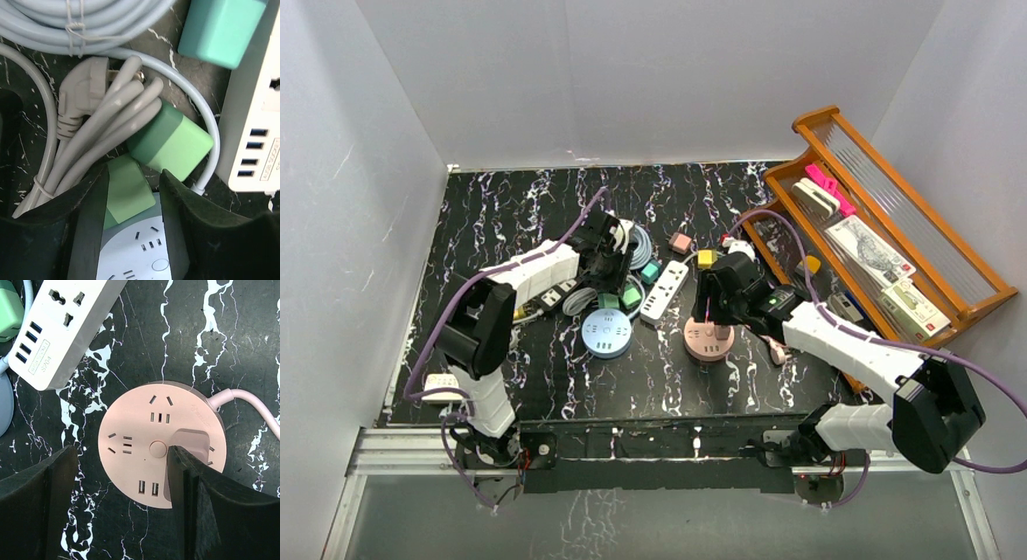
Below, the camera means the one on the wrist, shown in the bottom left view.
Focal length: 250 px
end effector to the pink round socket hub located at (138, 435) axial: 1.6 inches
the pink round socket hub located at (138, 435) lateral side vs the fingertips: Right
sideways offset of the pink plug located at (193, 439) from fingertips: Right by 1.9 inches
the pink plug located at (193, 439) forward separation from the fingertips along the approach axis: 0.7 inches
